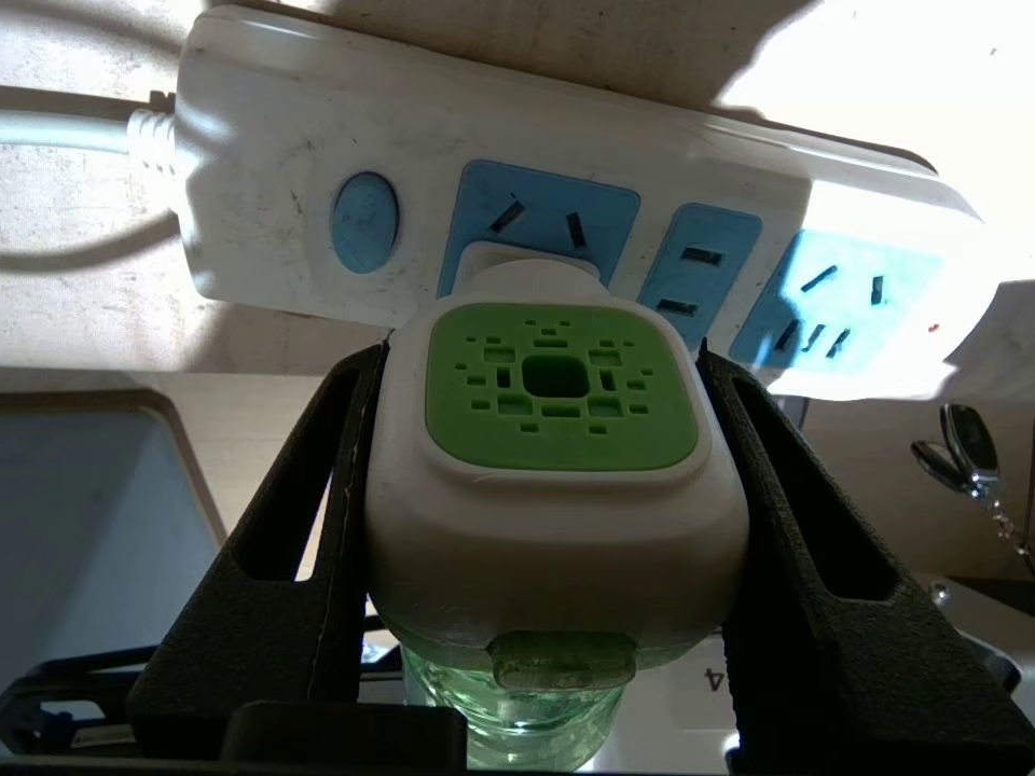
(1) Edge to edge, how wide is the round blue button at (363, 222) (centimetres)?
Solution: 1.3
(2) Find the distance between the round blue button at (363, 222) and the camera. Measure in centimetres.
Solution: 13.7
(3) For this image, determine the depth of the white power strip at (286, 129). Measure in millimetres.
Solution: 125
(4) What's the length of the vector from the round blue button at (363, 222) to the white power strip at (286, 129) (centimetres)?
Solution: 2.2
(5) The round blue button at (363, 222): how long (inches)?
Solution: 0.8
